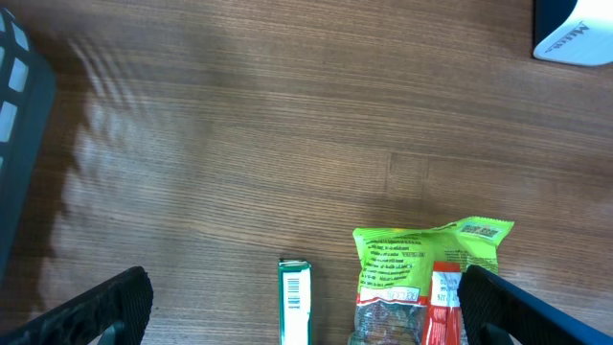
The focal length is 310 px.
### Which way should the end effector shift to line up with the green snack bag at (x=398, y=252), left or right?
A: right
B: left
A

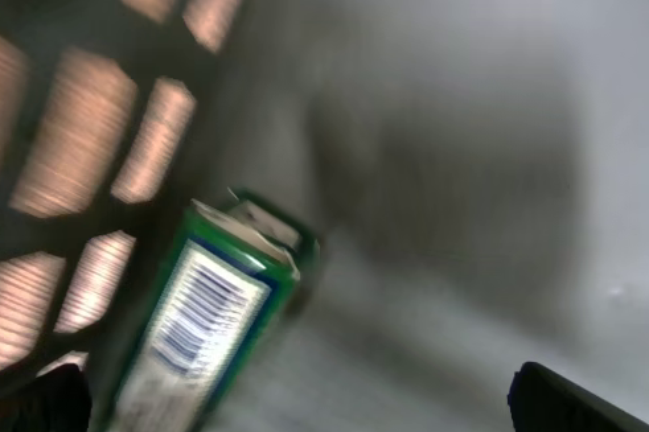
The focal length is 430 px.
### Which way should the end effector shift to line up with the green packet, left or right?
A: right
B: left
B

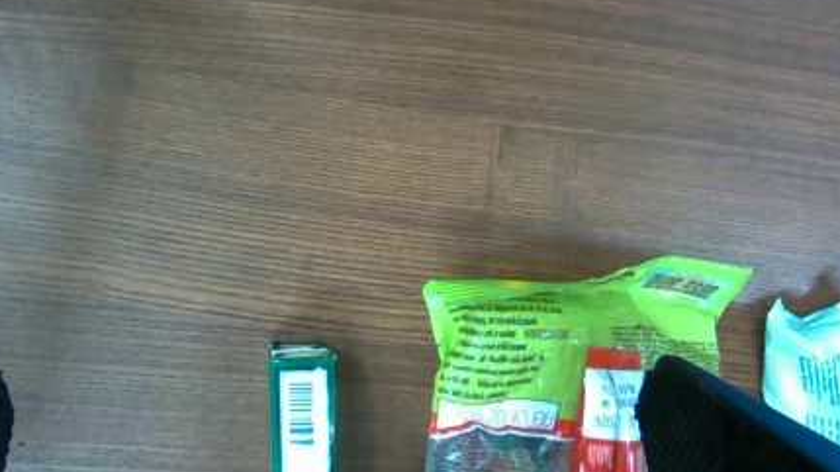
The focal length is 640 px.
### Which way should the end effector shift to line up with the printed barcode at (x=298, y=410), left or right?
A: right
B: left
B

